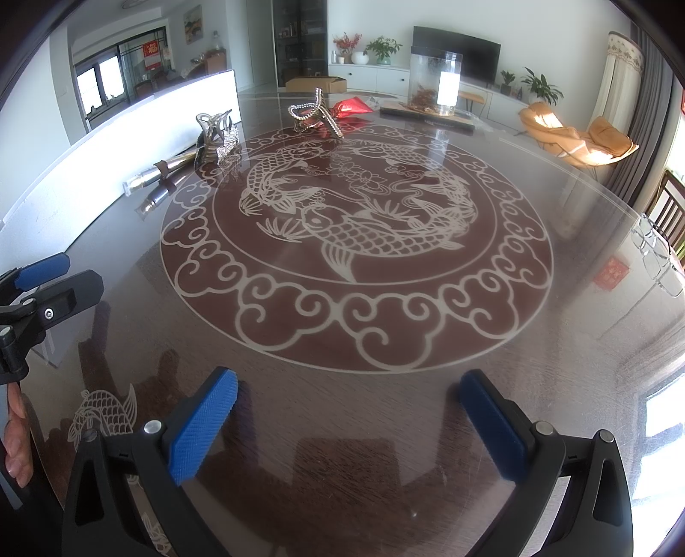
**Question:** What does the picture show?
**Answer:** A gripper with blue pads reaches over a shiny brown table decorated with fish and swirls, with a living room behind it.

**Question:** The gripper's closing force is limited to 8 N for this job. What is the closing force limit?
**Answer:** The closing force limit is 8 N.

**Question:** Judge whether the surface at (478,192) lies more than 300 mm away from the camera.
**Answer:** no

**Question:** What's the range from the camera to the surface at (246,368)?
**Answer:** 116 mm

**Question:** how far the surface at (186,263) from the red packet near (353,106)
**Answer:** 316 mm

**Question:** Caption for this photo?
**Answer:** Gripper above a patterned round table

**Question:** Who is nearer to the camera, the surface at (314,321) or the red packet near (353,106)?
**Answer:** the surface at (314,321)

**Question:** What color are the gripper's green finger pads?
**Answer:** Blue

